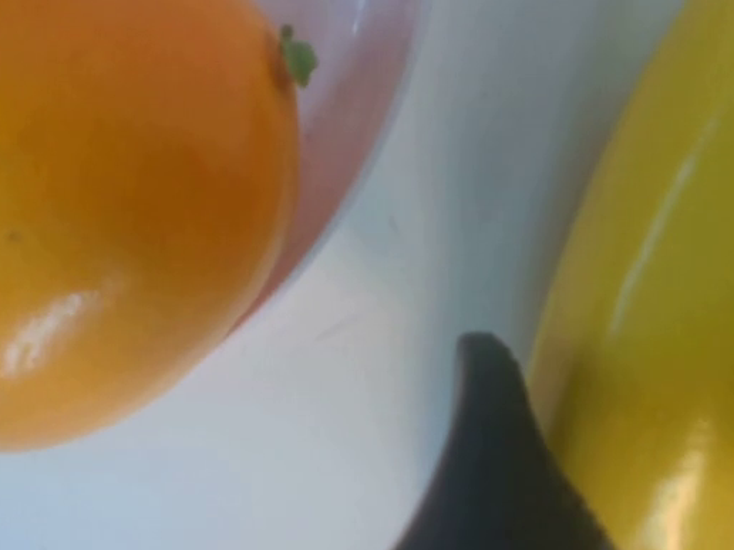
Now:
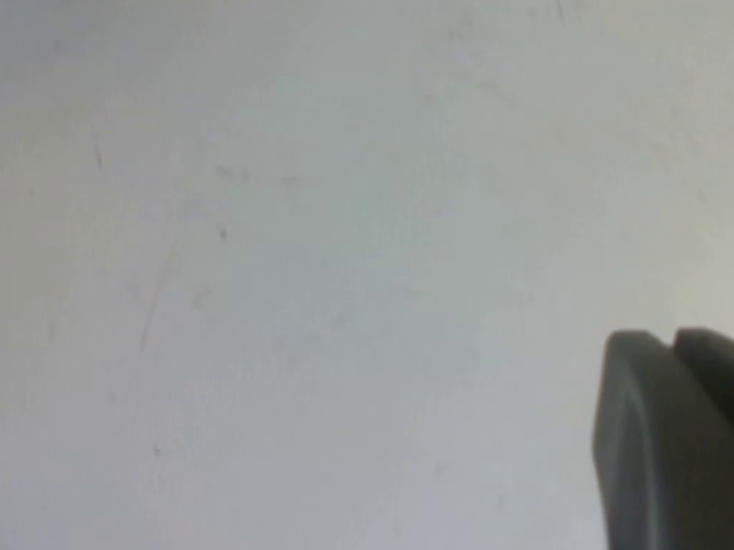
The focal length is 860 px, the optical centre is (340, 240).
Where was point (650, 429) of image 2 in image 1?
on the gripper
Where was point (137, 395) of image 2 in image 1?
out of view
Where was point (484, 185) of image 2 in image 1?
out of view
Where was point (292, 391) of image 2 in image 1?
out of view
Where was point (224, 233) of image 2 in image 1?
out of view
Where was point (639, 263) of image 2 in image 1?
out of view
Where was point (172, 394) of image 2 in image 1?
out of view
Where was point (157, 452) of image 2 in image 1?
out of view
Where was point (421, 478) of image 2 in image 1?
out of view
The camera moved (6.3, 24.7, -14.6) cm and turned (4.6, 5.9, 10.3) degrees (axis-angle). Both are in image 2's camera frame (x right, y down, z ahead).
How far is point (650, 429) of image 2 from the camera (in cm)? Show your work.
Same point in image 1: it moves with the camera, so can't triangulate
Estimated depth ≈ 9.1 cm
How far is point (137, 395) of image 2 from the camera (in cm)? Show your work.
Same point in image 1: out of view, so can't triangulate
Estimated depth ≈ 33.3 cm
